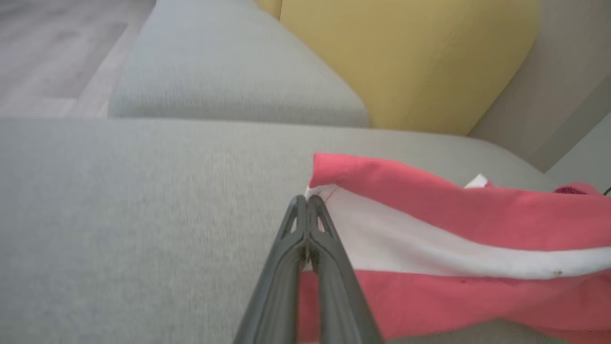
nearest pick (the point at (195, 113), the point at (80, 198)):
point at (80, 198)
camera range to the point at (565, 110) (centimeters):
51
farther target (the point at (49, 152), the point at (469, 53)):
point at (469, 53)
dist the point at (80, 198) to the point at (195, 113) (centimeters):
28
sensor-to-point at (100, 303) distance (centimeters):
13
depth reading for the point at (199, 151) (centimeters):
24
